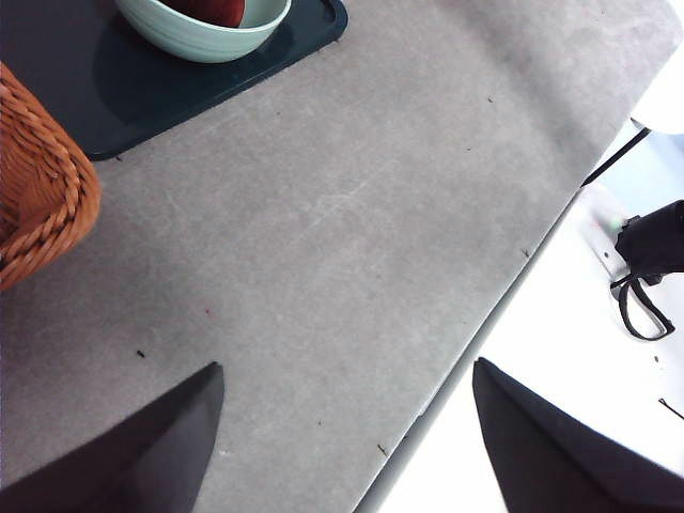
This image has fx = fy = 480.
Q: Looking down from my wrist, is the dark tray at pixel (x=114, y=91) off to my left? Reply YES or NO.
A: YES
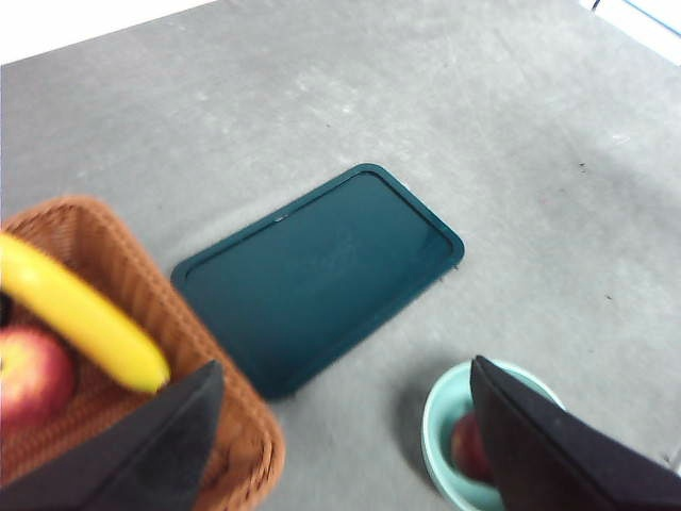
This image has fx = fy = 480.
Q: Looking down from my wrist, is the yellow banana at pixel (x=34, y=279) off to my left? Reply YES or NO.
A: YES
